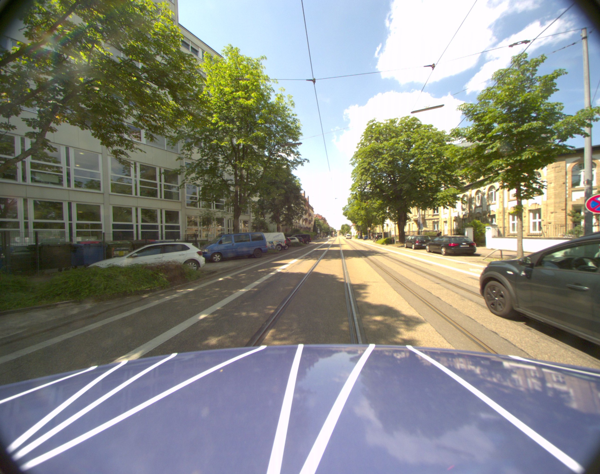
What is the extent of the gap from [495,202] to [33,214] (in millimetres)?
41468

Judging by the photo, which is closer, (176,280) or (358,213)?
(176,280)

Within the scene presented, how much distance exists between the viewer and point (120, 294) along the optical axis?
228 inches

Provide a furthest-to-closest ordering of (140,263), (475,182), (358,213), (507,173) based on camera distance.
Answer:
(358,213) → (475,182) → (507,173) → (140,263)

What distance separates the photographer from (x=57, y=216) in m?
17.1

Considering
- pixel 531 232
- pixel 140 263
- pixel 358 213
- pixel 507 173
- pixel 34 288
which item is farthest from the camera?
pixel 358 213

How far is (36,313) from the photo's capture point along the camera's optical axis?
4793 mm

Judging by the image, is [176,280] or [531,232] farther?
[531,232]

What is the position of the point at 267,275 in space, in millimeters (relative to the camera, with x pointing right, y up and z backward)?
(-1440, -1558, -9061)

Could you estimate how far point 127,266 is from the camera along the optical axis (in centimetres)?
783

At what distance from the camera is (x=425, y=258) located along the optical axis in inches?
556

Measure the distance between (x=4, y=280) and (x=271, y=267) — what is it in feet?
27.9

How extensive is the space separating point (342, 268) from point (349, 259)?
3.95m

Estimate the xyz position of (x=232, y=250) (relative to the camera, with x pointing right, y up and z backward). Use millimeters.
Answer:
(-4675, -772, -14428)

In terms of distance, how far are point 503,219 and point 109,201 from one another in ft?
124

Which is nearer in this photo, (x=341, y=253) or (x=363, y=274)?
(x=363, y=274)

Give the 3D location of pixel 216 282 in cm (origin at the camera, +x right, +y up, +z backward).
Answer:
(-326, -167, -815)

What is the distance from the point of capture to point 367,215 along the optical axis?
5369 centimetres

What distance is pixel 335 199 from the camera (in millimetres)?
23607

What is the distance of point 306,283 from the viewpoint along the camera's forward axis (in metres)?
7.32

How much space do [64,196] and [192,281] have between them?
14106mm

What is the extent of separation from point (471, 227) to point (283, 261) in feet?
59.8

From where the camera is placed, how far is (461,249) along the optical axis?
548 inches
